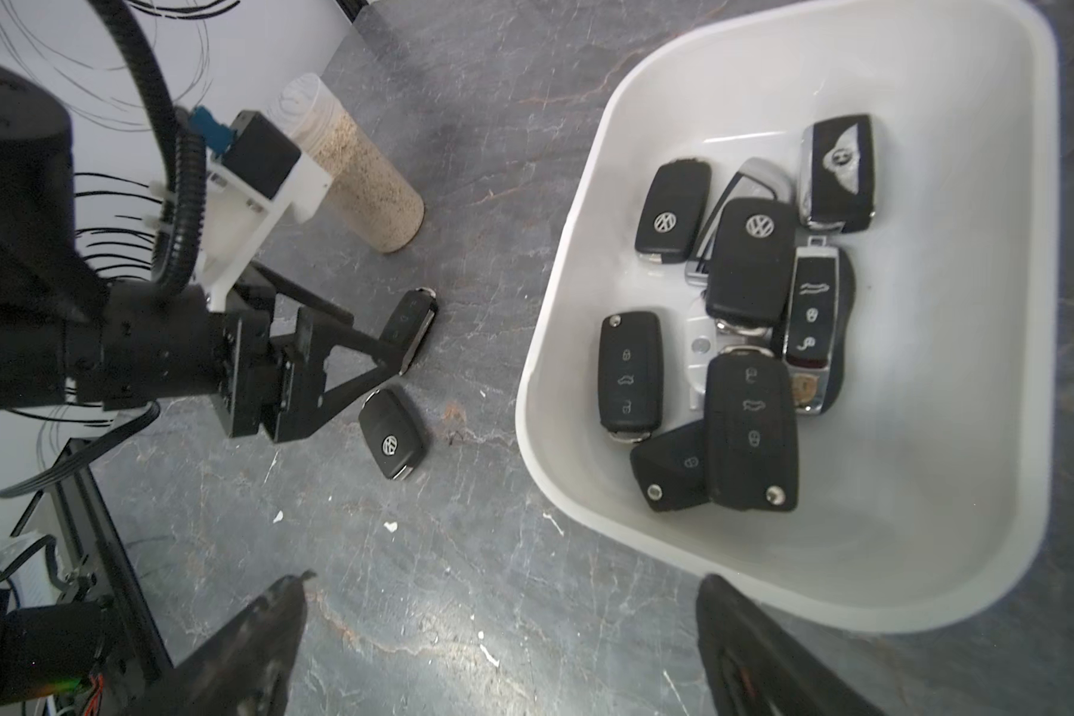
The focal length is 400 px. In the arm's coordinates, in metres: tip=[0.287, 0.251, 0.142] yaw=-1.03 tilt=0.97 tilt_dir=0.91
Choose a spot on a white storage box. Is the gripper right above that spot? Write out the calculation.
White storage box: at (565, 279)
Going straight down, the gripper lands at: (623, 564)
Gap right in the image ≈ -0.003 m
Gap up in the image ≈ 0.125 m
Image right, in the arm's axes = (cos(yaw), sin(yaw)) = (cos(-1.03), sin(-1.03)) = (0.515, -0.857)
Image up, in the arm's axes = (-sin(yaw), cos(yaw)) = (0.857, 0.515)
Move = gap right × image right + gap up × image up = -0.003 × (0.515, -0.857) + 0.125 × (0.857, 0.515) = (0.106, 0.067) m
New position = tip + move = (0.287, 0.251) + (0.106, 0.067) = (0.393, 0.318) m
Length of the move = √(0.106² + 0.067²) = 0.125 m
Lined up (within 0.02 m)? 0.125 ≥ 0.02, so no
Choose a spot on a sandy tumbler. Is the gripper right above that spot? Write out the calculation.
Sandy tumbler: at (355, 173)
Going straight down, the gripper lands at: (623, 564)
Gap right in the image ≈ -0.155 m
Gap up in the image ≈ 0.246 m
Image right, in the arm's axes = (cos(yaw), sin(yaw)) = (cos(-1.03), sin(-1.03)) = (0.515, -0.857)
Image up, in the arm's axes = (-sin(yaw), cos(yaw)) = (0.857, 0.515)
Move = gap right × image right + gap up × image up = -0.155 × (0.515, -0.857) + 0.246 × (0.857, 0.515) = (0.131, 0.260) m
New position = tip + move = (0.287, 0.251) + (0.131, 0.260) = (0.418, 0.511) m
Length of the move = √(0.131² + 0.260²) = 0.291 m
Lined up (within 0.02 m)? 0.291 ≥ 0.02, so no
